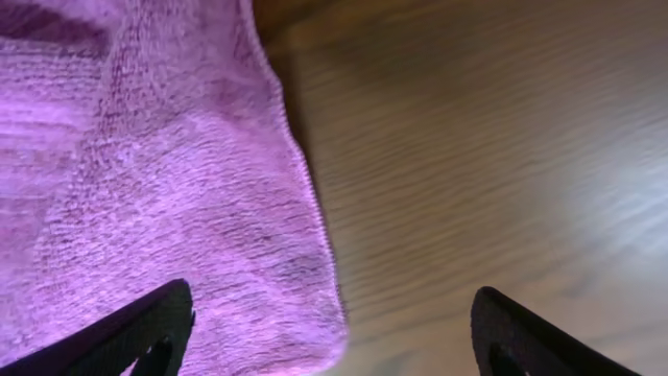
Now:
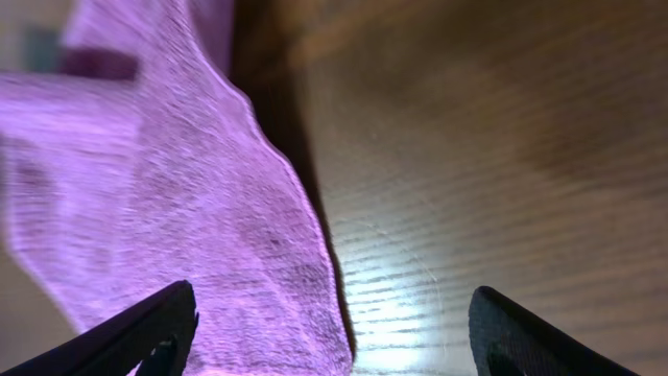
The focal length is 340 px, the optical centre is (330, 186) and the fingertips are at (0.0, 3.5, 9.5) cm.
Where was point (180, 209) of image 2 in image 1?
[139, 216]
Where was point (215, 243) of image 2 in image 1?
[180, 252]
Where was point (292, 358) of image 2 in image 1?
[284, 353]
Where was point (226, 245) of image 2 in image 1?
[198, 252]
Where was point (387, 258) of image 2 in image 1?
[382, 235]
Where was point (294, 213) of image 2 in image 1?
[291, 205]
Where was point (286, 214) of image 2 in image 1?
[280, 207]
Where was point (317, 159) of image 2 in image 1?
[315, 147]
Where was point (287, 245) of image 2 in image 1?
[281, 240]
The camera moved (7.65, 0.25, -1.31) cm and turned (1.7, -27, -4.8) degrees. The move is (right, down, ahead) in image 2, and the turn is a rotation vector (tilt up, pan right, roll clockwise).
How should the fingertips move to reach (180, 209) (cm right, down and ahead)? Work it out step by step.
Same point in image 1: (139, 216)
Lens distortion: small
Without the rotation = (139, 216) rotated by (-1.7, 27, 4.8) degrees = (314, 214)
Disparity in x = 314 − 180 = 134 px
Pixels from centre = 314 − 330 = -16 px
Depth = (focal length × move right − pixels from centre × move ahead) ÷ disparity = (340 × 7.65 − (-16) × (-1.31)) ÷ 134 = (2601 − 20.96) ÷ 134 = 2580.04 ÷ 134 = 19.3 cm
Right of the camera = (x − centre x) × depth ÷ focal length = (180 − 330) × 19.3 ÷ 340 = -8.5 cm
Down from the camera = (y − centre y) × depth ÷ focal length = (209 − 186) × 19.3 ÷ 340 = 1.3 cm
From the fingertips = (right, down, depth) − fingertips = (-8.5, 1.3, 19.3) − (0.0, 3.5, 9.5) = (-8.5, -2.2, 9.8) cm
Between the fingers? no
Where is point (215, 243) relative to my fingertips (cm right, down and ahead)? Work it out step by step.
Same point in image 1: (180, 252)
Lens distortion: small
Without the rotation = (180, 252) rotated by (-1.7, 27, 4.8) degrees = (344, 251)
Disparity in x = 344 − 215 = 129 px
Pixels from centre = 344 − 330 = 14 px
Depth = (focal length × move right − pixels from centre × move ahead) ÷ disparity = (340 × 7.65 − 14 × (-1.31)) ÷ 129 = (2601 − (-18.34)) ÷ 129 = 2619.34 ÷ 129 = 20.3 cm
Right of the camera = (x − centre x) × depth ÷ focal length = (215 − 330) × 20.3 ÷ 340 = -6.9 cm
Down from the camera = (y − centre y) × depth ÷ focal length = (243 − 186) × 20.3 ÷ 340 = 3.4 cm
From the fingertips = (right, down, depth) − fingertips = (-6.9, 3.4, 20.3) − (0.0, 3.5, 9.5) = (-6.9, -0.1, 10.8) cm
Between the fingers? no
